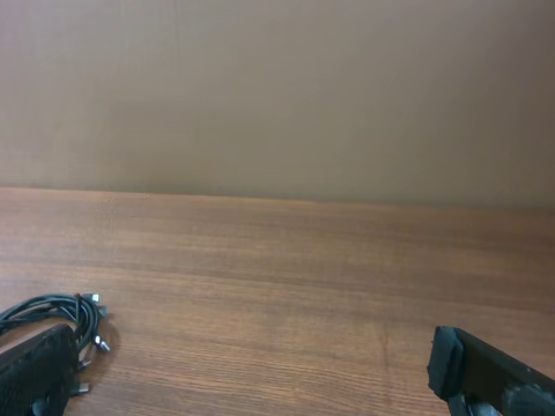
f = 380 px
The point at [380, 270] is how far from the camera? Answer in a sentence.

In camera coordinates, the point at [380, 270] has a depth of 45.0cm.

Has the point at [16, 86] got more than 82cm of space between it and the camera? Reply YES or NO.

NO

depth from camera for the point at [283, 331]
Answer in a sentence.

The distance from the camera to the point at [283, 331] is 35.8cm.

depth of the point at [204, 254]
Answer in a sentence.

Seen from the camera, the point at [204, 254] lies at a depth of 47.9cm.

